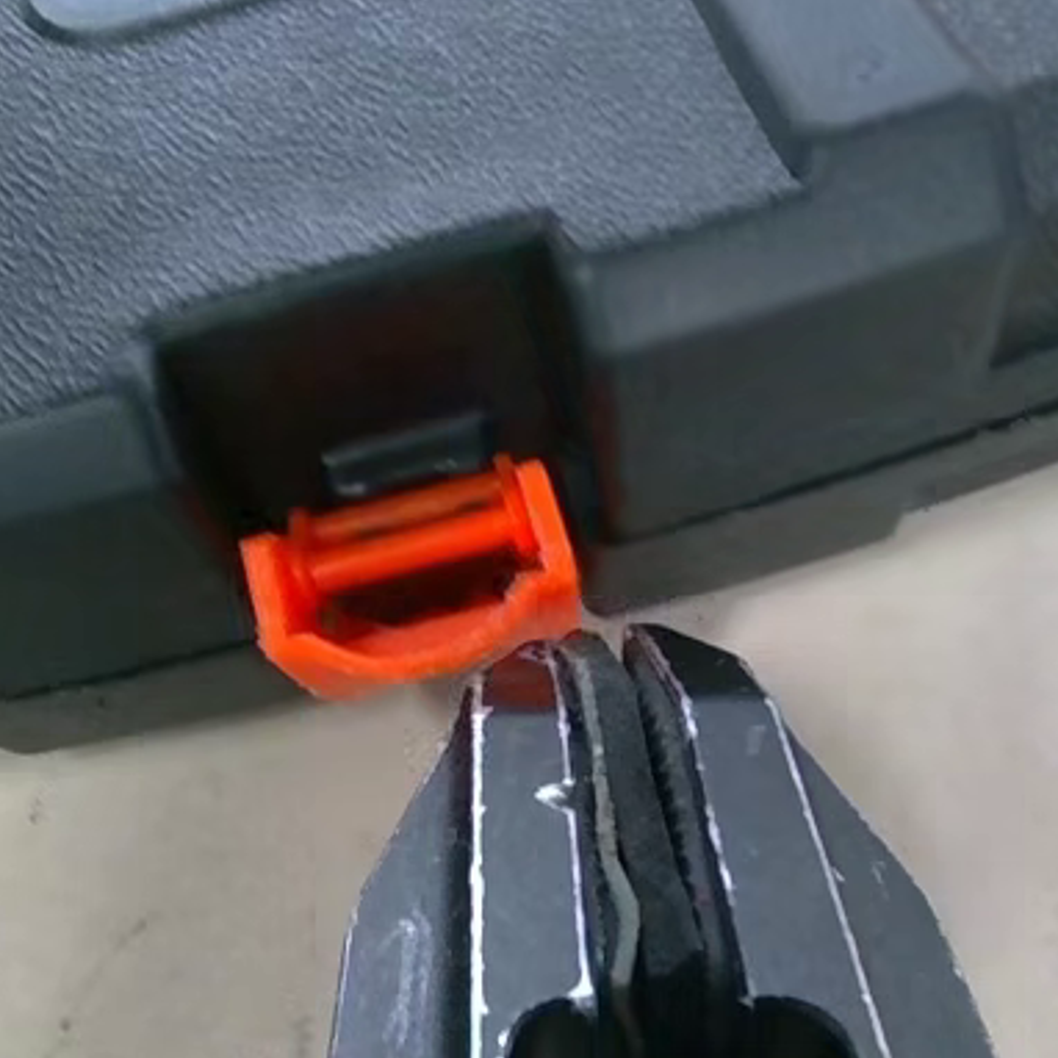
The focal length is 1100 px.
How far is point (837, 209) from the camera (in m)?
0.076
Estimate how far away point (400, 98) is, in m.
0.084
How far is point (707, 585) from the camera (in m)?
0.111
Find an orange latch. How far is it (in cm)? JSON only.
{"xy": [414, 569], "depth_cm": 8.4}
